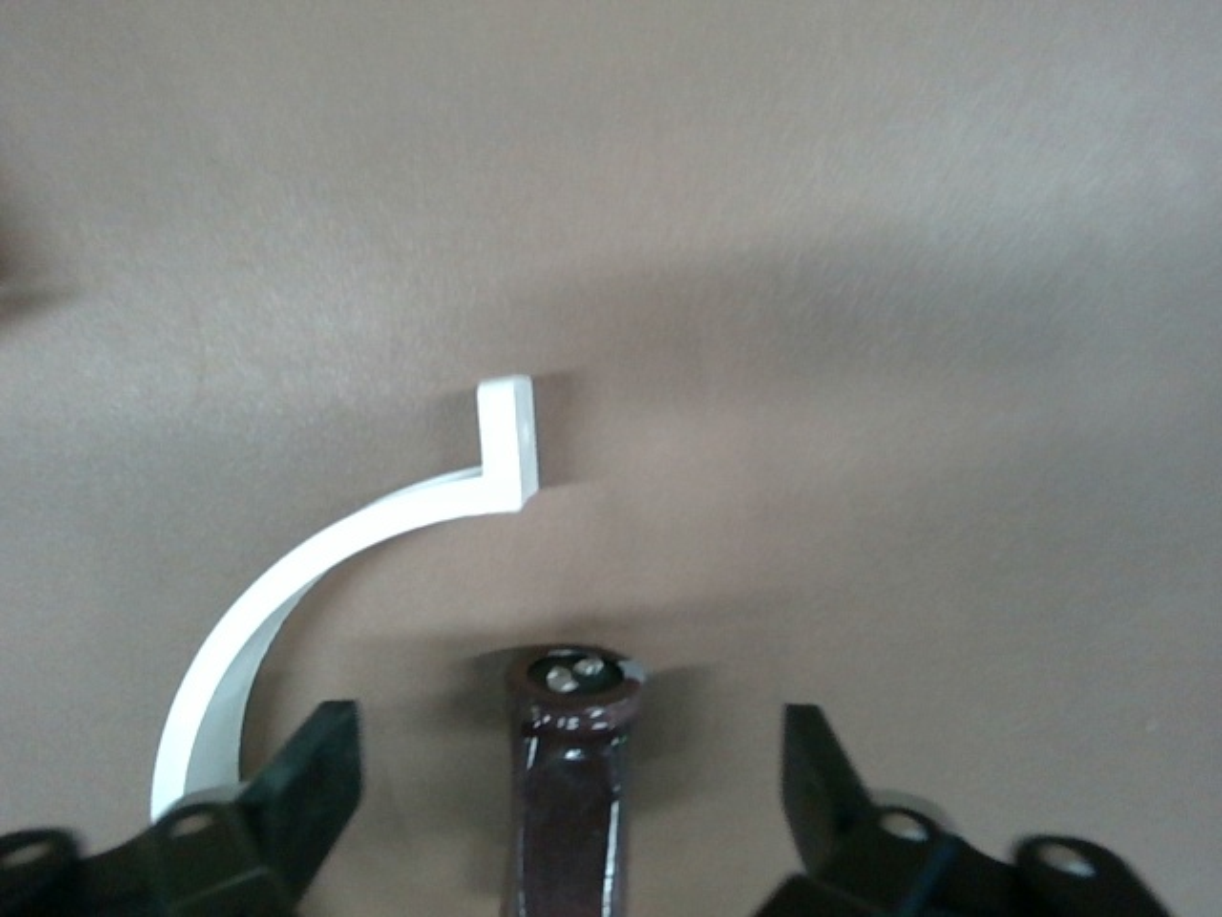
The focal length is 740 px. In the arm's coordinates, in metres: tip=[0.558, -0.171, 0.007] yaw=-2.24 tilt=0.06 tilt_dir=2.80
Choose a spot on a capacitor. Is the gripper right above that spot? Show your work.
Capacitor: pixel (566, 776)
Going straight down, the gripper lands at: (570, 746)
Error right in the image ≈ -0.001 m
Error up in the image ≈ 0.001 m
Image right, in the arm's axes = (cos(yaw), sin(yaw)) = (cos(-2.24), sin(-2.24)) = (-0.620, -0.784)
Image up, in the arm's axes = (-sin(yaw), cos(yaw)) = (0.784, -0.620)
Move = error right × image right + error up × image up = -0.001 × (-0.620, -0.784) + 0.001 × (0.784, -0.620) = (0.001, 0.000) m
New position = tip + move = (0.558, -0.171) + (0.001, 0.000) = (0.559, -0.171) m
Length of the move = √(0.001² + 0.000²) = 0.001 m
Lined up (within 0.02 m)? 0.001 < 0.02, so yes
